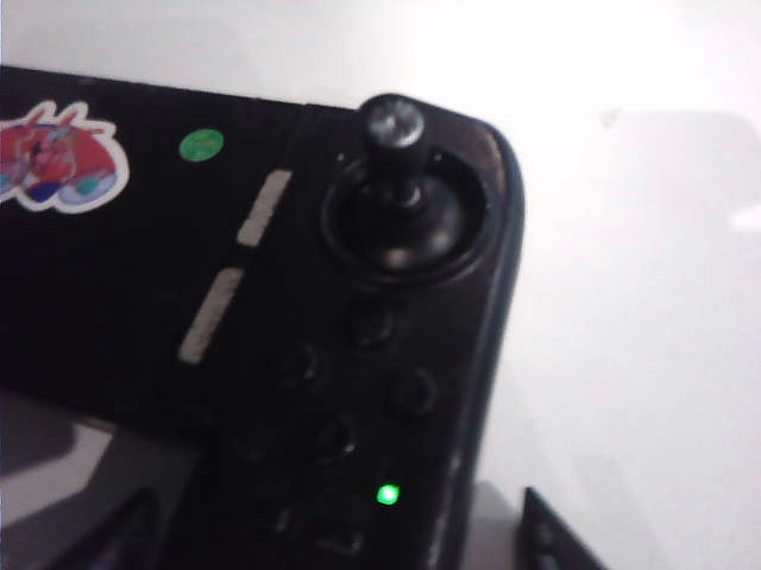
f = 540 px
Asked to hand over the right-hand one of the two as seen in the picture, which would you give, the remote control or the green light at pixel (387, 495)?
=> the green light
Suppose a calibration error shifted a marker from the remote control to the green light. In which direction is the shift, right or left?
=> right
